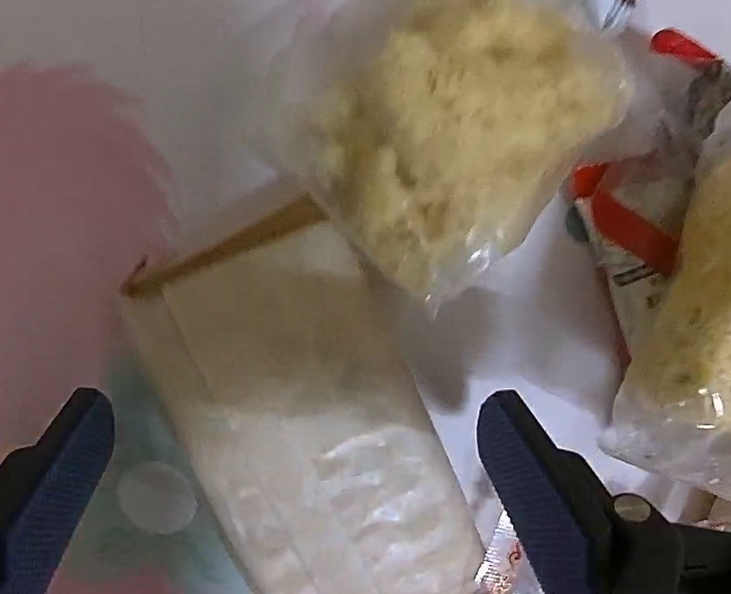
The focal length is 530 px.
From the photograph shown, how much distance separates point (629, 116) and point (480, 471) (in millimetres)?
106

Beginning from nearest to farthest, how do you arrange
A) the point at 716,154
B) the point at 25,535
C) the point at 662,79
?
the point at 25,535, the point at 716,154, the point at 662,79

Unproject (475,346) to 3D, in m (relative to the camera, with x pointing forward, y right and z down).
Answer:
(0.133, 0.028, 0.013)

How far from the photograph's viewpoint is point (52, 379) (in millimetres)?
115

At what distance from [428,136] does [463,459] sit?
0.081 meters

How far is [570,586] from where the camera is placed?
7.2 centimetres

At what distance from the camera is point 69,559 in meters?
0.115

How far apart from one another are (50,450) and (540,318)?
0.119 metres

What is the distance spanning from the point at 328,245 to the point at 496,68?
0.176ft

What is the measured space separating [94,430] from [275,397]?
0.131ft

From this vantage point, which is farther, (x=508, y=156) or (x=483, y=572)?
(x=483, y=572)

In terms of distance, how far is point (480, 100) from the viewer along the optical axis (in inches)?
4.12

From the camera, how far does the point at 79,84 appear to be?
11.6 cm

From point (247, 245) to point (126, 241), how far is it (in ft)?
0.108

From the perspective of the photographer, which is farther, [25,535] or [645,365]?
[645,365]

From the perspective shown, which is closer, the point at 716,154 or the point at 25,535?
the point at 25,535

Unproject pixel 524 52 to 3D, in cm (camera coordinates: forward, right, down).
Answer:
(10.5, 3.7, -5.3)

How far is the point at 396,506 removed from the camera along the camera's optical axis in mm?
118

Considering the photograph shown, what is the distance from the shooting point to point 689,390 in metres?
0.097

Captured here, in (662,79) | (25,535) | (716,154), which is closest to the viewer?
(25,535)

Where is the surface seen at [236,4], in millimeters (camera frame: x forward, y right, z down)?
(123, -33, -78)

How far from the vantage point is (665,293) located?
0.112 metres

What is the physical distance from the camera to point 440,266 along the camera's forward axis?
11.2 cm
